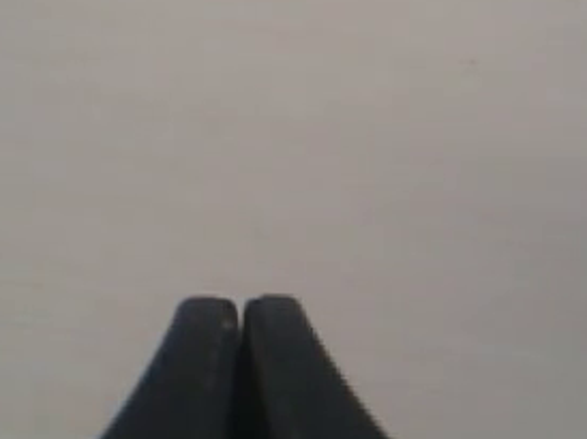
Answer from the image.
the spot at pixel 562,260 z distance from camera ... 45.0 cm
the spot at pixel 369,313 depth from viewpoint ... 41.0 cm
camera depth of the spot at pixel 373,273 ... 42.7 cm
